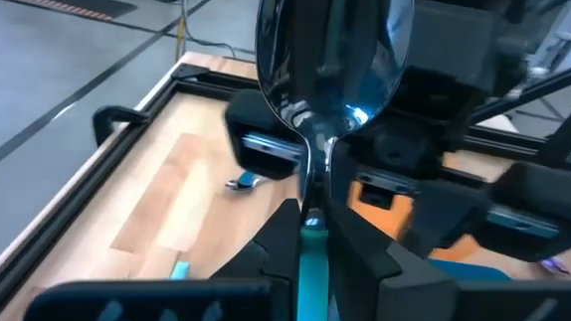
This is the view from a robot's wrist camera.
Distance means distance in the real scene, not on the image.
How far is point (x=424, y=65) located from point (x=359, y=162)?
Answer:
The distance is about 6.4 centimetres.
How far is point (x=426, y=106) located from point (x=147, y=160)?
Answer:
The distance is about 40.3 centimetres.
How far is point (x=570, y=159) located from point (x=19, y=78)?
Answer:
The distance is about 265.0 centimetres.
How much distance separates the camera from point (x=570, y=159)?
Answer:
58.3 centimetres or so.
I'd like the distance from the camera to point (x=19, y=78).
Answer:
It's about 198.6 centimetres away.
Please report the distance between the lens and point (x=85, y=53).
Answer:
I'd estimate 236.1 centimetres.
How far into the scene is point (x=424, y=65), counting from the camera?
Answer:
Close to 12.5 centimetres.
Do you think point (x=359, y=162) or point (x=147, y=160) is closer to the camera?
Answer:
Point (x=359, y=162) is closer to the camera.
